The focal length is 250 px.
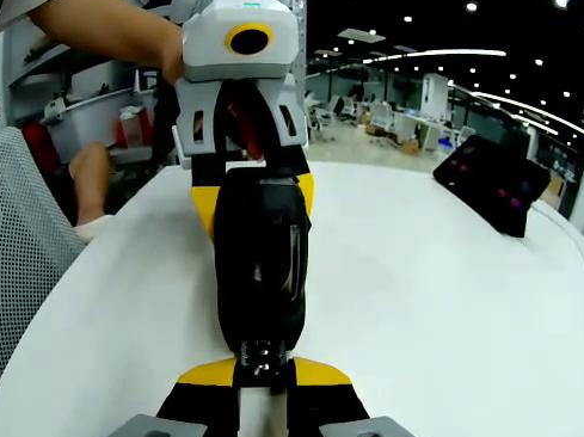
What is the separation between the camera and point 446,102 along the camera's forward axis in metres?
4.163

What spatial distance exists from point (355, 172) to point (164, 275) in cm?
34.4

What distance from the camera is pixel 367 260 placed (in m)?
0.209

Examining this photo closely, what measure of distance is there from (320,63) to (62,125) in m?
5.263

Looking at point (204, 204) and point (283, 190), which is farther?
point (204, 204)

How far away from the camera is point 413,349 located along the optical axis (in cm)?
13.1

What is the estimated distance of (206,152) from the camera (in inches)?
6.05

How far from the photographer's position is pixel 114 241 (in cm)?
20.6

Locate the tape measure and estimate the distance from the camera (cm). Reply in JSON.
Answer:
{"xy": [258, 245], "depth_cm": 11.0}

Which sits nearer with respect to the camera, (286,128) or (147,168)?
(286,128)

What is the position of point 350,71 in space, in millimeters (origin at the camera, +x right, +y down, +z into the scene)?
(1341, -3204, 4731)

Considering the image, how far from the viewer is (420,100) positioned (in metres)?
4.480

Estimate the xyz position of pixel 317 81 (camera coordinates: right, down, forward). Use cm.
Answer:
(60.5, -296.3, 489.7)

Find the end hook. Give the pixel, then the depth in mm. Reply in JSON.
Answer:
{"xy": [262, 357], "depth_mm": 111}

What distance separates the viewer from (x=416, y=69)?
167.04 inches

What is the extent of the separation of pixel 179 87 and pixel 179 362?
180 millimetres

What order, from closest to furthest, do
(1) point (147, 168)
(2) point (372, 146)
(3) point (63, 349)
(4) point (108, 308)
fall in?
1. (3) point (63, 349)
2. (4) point (108, 308)
3. (1) point (147, 168)
4. (2) point (372, 146)

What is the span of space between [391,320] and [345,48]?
5.865 metres

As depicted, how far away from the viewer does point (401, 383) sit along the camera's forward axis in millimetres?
110
